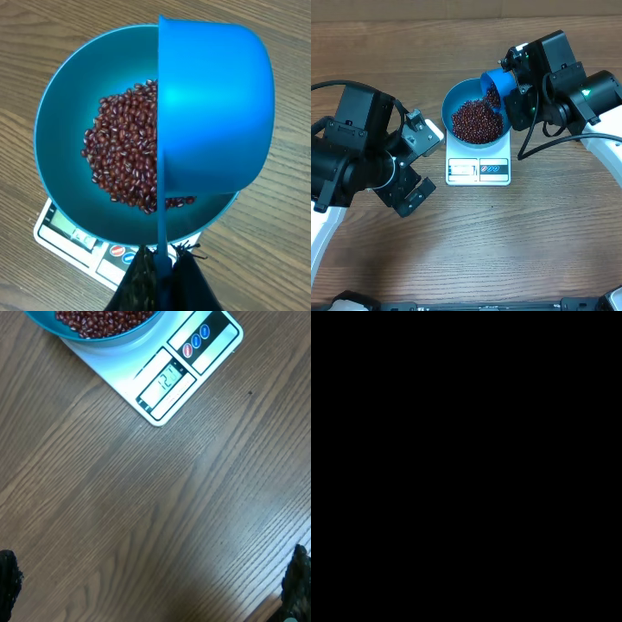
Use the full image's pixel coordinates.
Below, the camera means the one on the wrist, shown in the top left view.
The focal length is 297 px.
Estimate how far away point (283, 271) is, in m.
0.293
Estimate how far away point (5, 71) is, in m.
0.352
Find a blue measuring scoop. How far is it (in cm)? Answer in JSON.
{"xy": [213, 108], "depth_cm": 9.4}
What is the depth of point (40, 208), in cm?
32.6
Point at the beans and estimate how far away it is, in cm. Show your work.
Position in the image: (122, 149)
Opposite edges: (118, 94), (118, 202)
Size in pixels = 202 − 94 = 108 px
Actual size ≈ 10.1 cm
Depth = focal length × actual size ÷ size in pixels = 297 × 10.1 ÷ 108 = 27.8 cm
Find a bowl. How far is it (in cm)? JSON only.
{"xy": [66, 131], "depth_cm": 25.9}
